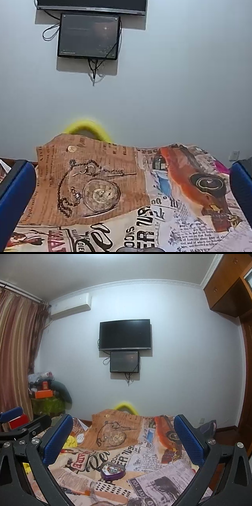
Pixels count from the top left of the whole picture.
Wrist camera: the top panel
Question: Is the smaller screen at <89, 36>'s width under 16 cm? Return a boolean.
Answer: False

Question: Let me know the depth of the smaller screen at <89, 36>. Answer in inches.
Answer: Depth: 59.2 in.

